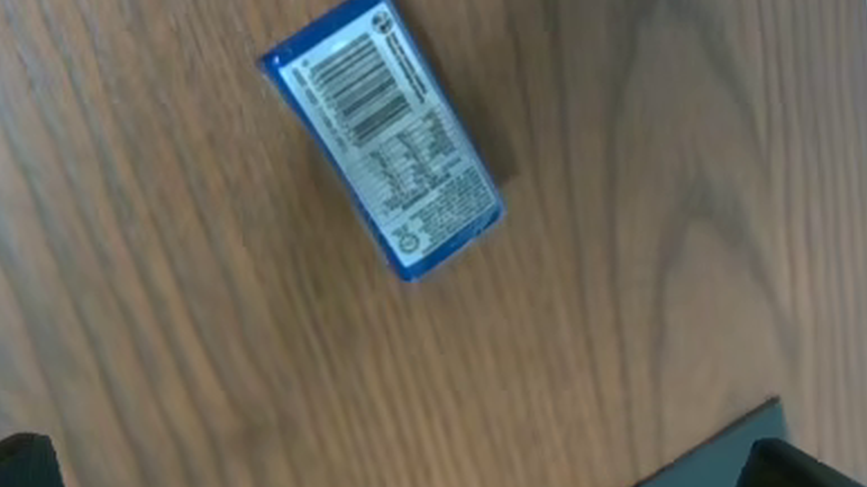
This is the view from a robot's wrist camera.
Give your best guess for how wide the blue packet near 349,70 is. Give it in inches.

1.4 inches

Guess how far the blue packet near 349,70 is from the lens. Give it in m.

0.196 metres

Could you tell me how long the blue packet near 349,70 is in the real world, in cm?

7.7 centimetres

